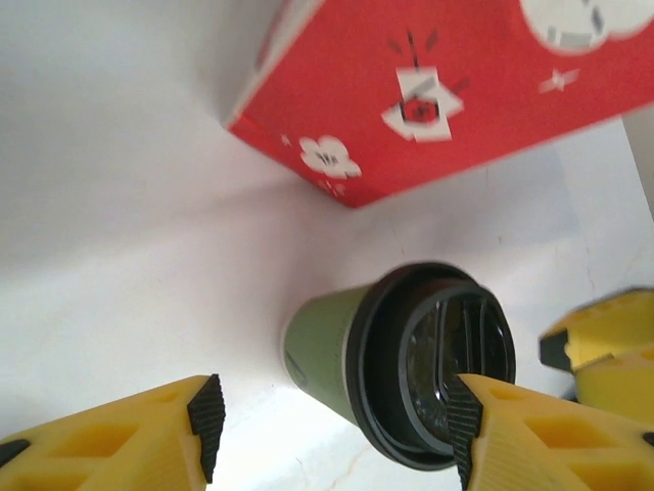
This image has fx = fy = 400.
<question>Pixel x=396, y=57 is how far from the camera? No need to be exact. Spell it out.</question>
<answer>one hundred fifty-three millimetres</answer>
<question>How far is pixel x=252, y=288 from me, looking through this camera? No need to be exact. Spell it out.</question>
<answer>two hundred fifty-one millimetres</answer>
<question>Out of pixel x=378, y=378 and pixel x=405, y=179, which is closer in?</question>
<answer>pixel x=378, y=378</answer>
